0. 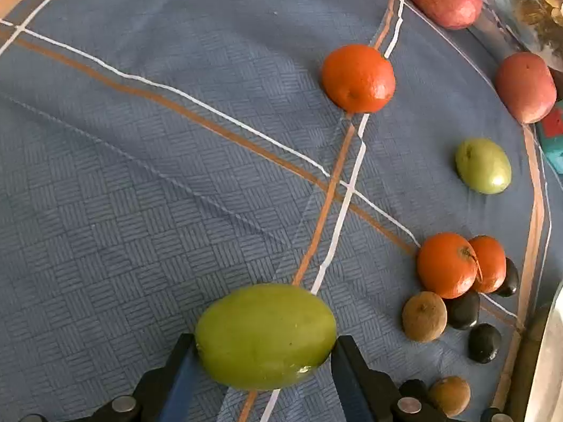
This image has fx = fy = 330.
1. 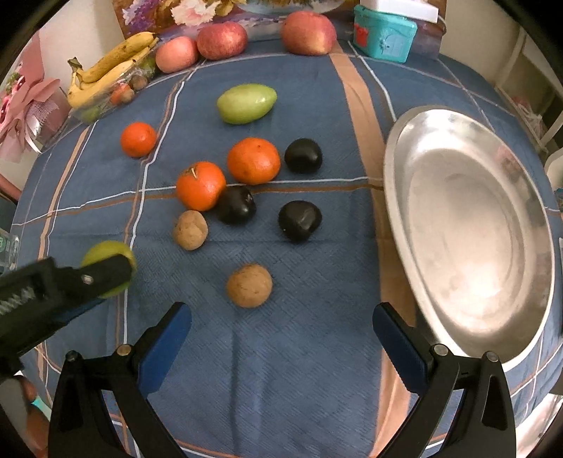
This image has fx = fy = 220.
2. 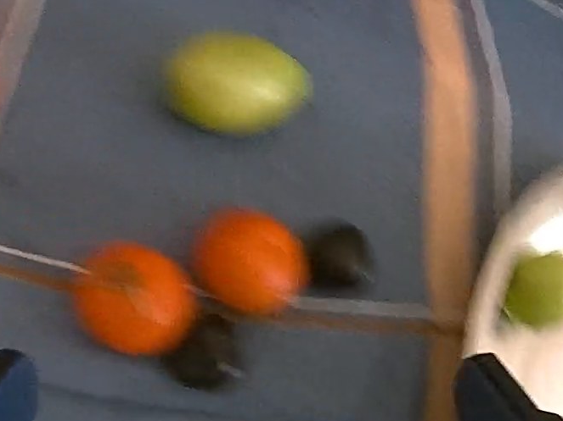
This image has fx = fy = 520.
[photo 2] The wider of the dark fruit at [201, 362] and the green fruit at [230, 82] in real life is the green fruit.
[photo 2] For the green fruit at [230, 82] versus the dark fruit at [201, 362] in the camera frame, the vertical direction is up.
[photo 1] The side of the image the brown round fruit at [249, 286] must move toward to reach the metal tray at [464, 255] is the right.
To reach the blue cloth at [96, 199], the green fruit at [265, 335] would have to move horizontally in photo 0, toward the left.
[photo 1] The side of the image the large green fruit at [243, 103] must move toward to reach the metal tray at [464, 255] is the right.
